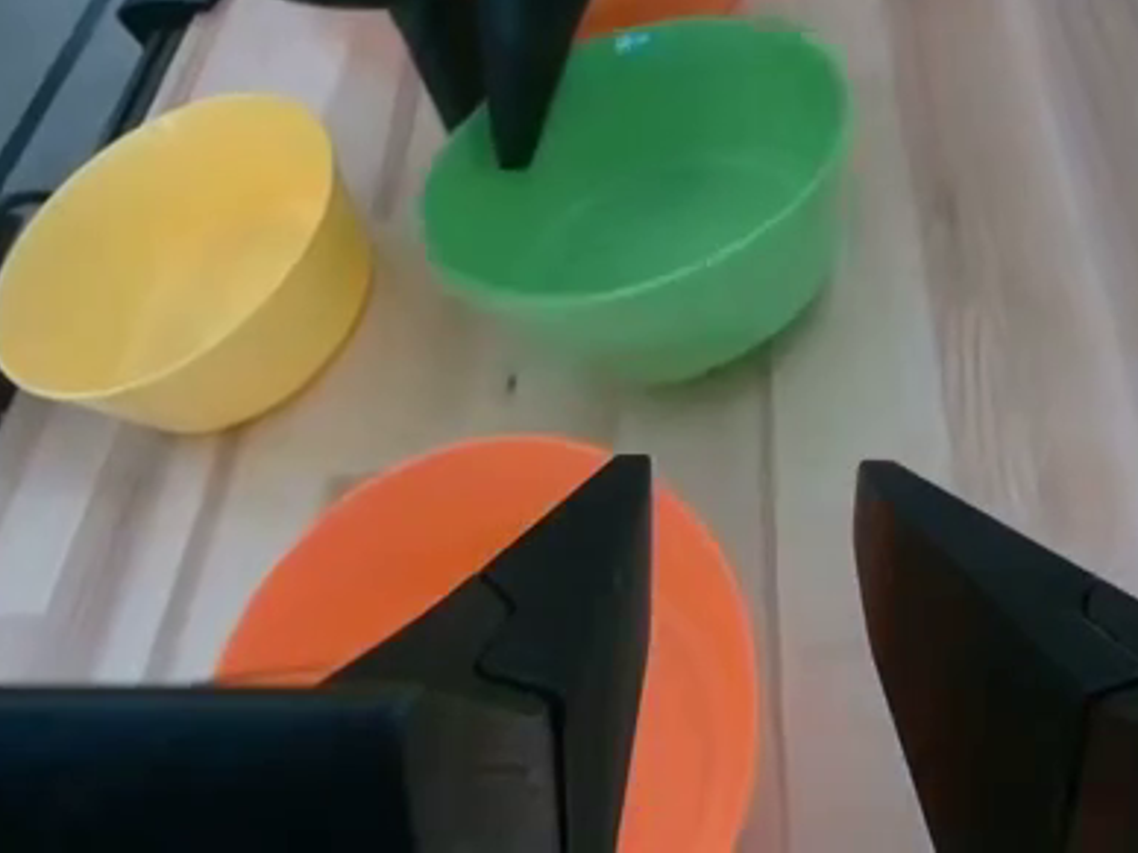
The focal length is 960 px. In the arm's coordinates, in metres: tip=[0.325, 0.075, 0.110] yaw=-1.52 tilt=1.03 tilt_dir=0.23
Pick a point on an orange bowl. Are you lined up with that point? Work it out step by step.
Orange bowl: at (420, 526)
Going straight down, the gripper lands at: (863, 757)
Gap right in the picture ≈ -0.096 m
Gap up in the picture ≈ 0.050 m
Picture right, in the arm's axes = (cos(yaw), sin(yaw)) = (cos(-1.52), sin(-1.52)) = (0.051, -0.999)
Picture up, in the arm's axes = (-sin(yaw), cos(yaw)) = (0.999, 0.051)
Move = gap right × picture right + gap up × picture up = -0.096 × (0.051, -0.999) + 0.050 × (0.999, 0.051) = (0.045, 0.098) m
Target = tip + move = (0.325, 0.075) + (0.045, 0.098) = (0.370, 0.173) m
Length of the move = √(0.045² + 0.098²) = 0.108 m
Lined up (within 0.02 m)? 0.108 ≥ 0.02, so no
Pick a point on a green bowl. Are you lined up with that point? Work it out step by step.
Green bowl: at (643, 250)
Going straight down, the gripper lands at: (863, 757)
Gap right in the picture ≈ -0.047 m
Gap up in the picture ≈ 0.144 m
Picture right, in the arm's axes = (cos(yaw), sin(yaw)) = (cos(-1.52), sin(-1.52)) = (0.051, -0.999)
Picture up, in the arm's axes = (-sin(yaw), cos(yaw)) = (0.999, 0.051)
Move = gap right × picture right + gap up × picture up = -0.047 × (0.051, -0.999) + 0.144 × (0.999, 0.051) = (0.141, 0.054) m
Target = tip + move = (0.325, 0.075) + (0.141, 0.054) = (0.466, 0.129) m
Length of the move = √(0.141² + 0.054²) = 0.151 m
Lined up (within 0.02 m)? 0.151 ≥ 0.02, so no
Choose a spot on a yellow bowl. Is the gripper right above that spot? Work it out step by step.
Yellow bowl: at (186, 271)
Going straight down, the gripper lands at: (863, 757)
Gap right in the picture ≈ -0.222 m
Gap up in the picture ≈ 0.177 m
Picture right, in the arm's axes = (cos(yaw), sin(yaw)) = (cos(-1.52), sin(-1.52)) = (0.051, -0.999)
Picture up, in the arm's axes = (-sin(yaw), cos(yaw)) = (0.999, 0.051)
Move = gap right × picture right + gap up × picture up = -0.222 × (0.051, -0.999) + 0.177 × (0.999, 0.051) = (0.166, 0.231) m
Target = tip + move = (0.325, 0.075) + (0.166, 0.231) = (0.491, 0.306) m
Length of the move = √(0.166² + 0.231²) = 0.284 m
Lined up (within 0.02 m)? 0.284 ≥ 0.02, so no
